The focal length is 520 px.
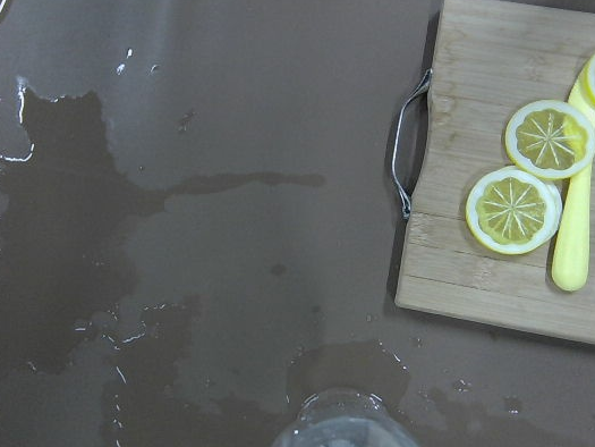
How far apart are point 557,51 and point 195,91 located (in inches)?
10.74

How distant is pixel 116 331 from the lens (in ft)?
1.23

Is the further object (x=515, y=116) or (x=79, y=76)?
(x=79, y=76)

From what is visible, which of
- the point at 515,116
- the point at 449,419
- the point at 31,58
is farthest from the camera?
the point at 31,58

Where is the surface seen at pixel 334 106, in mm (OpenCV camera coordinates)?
(29, -90, 403)

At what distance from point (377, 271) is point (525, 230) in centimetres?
10.1

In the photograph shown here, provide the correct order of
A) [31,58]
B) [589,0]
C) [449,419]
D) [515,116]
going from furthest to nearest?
[31,58] → [589,0] → [515,116] → [449,419]

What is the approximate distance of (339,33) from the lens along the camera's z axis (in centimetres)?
41.7

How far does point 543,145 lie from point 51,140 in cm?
36.7

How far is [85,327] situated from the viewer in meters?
0.38

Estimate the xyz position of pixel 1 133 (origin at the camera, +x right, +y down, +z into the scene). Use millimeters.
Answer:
(-236, -72, 420)

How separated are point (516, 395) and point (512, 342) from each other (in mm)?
35

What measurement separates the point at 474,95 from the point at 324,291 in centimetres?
17.7

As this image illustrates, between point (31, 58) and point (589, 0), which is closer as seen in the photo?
point (589, 0)

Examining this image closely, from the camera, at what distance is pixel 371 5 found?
1.381 ft

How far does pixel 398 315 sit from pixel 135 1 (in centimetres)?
33.1

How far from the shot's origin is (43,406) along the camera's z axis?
367 mm

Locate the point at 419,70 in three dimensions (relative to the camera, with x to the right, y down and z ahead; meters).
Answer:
(0.094, -0.118, 0.404)

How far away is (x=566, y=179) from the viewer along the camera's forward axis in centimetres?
35.8

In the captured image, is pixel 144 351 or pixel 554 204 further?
pixel 144 351

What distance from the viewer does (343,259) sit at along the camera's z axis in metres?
0.38

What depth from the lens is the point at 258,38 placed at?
1.385 feet

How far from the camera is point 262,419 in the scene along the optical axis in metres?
0.35
